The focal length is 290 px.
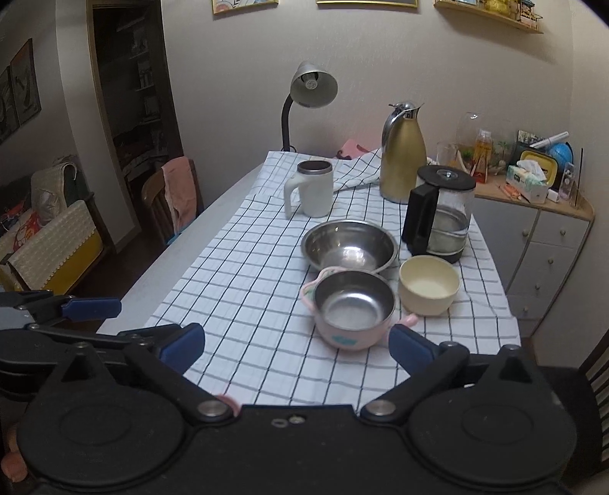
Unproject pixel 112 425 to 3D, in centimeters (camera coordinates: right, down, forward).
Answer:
(-4.0, 3.6, 4.0)

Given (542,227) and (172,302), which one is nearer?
(172,302)

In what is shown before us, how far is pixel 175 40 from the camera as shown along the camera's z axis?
981 millimetres

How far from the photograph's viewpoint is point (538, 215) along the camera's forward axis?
74.0cm

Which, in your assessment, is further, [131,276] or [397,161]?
[131,276]

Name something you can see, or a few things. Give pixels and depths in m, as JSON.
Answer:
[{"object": "steel liner", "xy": [353, 305], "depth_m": 0.454}, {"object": "cream bowl", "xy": [428, 284], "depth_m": 0.499}, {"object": "large steel bowl", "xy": [350, 243], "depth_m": 0.605}]

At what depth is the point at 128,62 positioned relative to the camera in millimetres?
2423

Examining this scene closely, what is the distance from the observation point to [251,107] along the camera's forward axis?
1.135 m

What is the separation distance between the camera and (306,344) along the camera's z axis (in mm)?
432

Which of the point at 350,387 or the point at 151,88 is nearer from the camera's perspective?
the point at 350,387

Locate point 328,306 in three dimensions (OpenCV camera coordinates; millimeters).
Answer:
(39, 95, 453)

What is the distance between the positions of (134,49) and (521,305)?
4033 mm

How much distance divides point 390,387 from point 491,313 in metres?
0.247

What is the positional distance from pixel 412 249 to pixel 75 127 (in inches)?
87.67

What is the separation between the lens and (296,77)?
28.64 inches

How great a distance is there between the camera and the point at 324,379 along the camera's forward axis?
1.236ft

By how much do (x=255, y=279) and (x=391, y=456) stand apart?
1.764ft

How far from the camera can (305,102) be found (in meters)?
0.787
